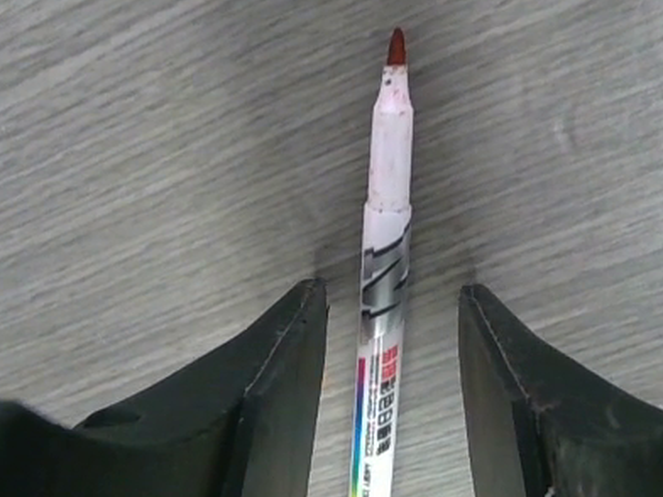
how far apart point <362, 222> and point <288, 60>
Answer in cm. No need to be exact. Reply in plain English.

~4 cm

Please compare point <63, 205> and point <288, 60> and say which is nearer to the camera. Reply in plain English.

Point <288, 60> is nearer the lens.

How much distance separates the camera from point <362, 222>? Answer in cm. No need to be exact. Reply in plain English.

Approximately 15 cm.

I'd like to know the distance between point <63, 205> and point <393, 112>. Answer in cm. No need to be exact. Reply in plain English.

They're about 8 cm apart.

